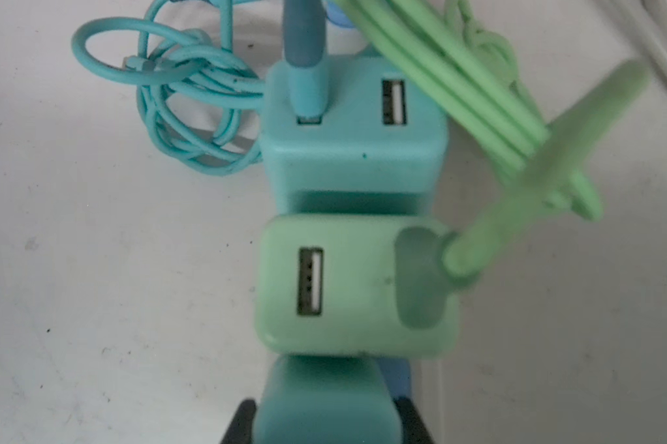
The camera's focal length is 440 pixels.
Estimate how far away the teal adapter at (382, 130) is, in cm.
9.1
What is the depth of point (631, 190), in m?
0.144
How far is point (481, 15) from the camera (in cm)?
16.3
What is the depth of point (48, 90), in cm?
16.7
